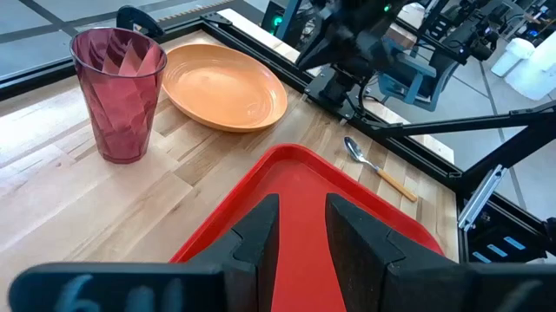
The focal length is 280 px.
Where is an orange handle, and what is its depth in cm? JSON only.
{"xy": [385, 176], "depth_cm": 58.9}
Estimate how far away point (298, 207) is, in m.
0.46
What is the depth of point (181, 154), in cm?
43.5
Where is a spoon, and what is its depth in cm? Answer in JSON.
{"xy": [352, 146], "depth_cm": 60.3}
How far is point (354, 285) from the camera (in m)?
0.08
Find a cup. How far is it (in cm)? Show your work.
Location: (120, 60)
Edges: (111, 27), (145, 151)
Apparent size = √((145 - 111)² + (151 - 27)²) = 129 px
Actual size ≈ 16.1 cm
Distance from the camera = focal length × actual size / apparent size = 280 × 16.1 / 129 = 34.9 cm
